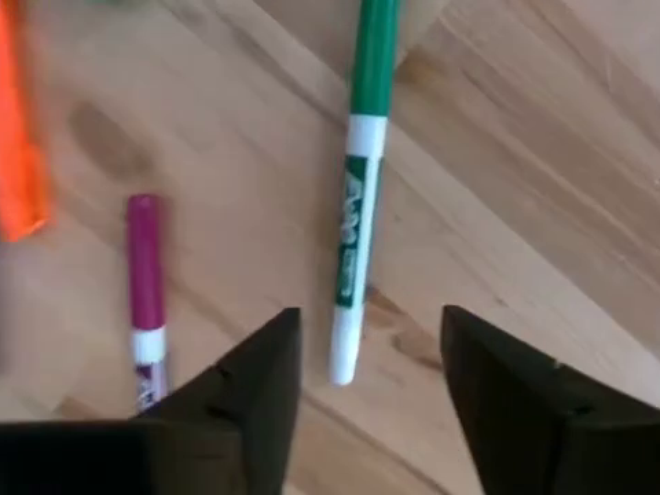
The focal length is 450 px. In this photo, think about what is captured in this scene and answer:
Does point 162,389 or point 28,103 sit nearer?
point 28,103

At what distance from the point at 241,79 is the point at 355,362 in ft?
0.333

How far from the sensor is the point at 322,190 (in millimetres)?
144

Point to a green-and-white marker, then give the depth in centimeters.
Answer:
(354, 248), 13.9 centimeters

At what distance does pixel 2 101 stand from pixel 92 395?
0.114 m

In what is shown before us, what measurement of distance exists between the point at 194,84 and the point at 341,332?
92 millimetres

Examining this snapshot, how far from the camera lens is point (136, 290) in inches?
6.03

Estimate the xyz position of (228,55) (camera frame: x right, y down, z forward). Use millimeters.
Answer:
(-31, -58, 135)

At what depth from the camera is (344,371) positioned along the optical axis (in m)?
0.157

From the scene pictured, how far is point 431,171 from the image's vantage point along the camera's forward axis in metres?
0.138

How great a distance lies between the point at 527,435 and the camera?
6.7 centimetres

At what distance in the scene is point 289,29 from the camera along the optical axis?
0.131 meters

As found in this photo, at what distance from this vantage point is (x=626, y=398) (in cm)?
6.2

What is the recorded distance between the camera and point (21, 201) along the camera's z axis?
0.487 ft

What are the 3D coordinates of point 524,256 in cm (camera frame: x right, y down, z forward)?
(6.3, 0.3, 14.3)

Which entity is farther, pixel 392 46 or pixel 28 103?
pixel 28 103

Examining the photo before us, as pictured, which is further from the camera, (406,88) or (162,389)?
(162,389)

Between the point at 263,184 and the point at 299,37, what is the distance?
46mm
